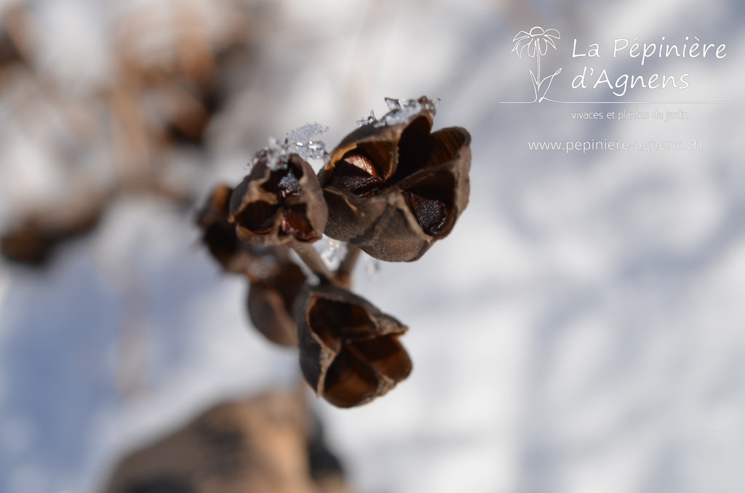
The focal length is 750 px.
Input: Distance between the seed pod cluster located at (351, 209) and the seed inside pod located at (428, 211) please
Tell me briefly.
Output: Just about 0.8 cm.
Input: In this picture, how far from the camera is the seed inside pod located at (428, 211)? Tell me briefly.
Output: About 7.4 cm.
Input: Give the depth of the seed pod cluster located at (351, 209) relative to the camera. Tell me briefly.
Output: Maybe 7.0 cm.
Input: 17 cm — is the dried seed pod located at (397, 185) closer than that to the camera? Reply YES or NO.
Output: YES
